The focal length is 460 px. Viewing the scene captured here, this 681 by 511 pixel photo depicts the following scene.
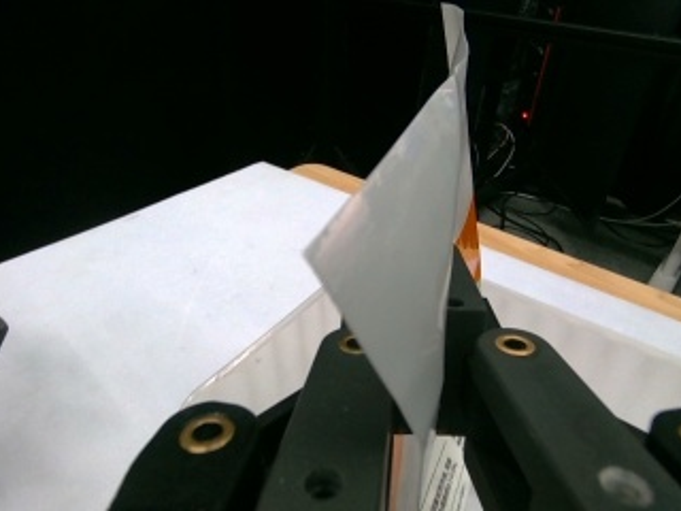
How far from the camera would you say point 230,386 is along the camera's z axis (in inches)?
6.80

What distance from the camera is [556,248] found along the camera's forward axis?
5.226 ft

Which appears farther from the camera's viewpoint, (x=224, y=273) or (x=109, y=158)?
(x=109, y=158)

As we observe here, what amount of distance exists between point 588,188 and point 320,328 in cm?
149.9

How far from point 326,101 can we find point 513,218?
871 mm

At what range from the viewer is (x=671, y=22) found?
115.3 cm

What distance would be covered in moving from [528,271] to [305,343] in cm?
24.0

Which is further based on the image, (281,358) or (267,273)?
(267,273)

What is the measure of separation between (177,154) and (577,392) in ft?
3.658

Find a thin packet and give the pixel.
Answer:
(403, 277)

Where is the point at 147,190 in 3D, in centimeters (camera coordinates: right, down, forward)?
(-41.8, -14.2, 103.5)

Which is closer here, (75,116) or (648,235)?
(75,116)

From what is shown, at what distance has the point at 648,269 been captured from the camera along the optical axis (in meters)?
1.499

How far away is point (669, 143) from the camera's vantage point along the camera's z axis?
1.565m

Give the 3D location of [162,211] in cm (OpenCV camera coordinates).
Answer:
(-16.4, -4.0, 43.9)

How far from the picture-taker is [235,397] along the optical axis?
17.5 centimetres

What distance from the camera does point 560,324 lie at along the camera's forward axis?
0.193 m

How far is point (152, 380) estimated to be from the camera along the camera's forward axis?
0.278 metres
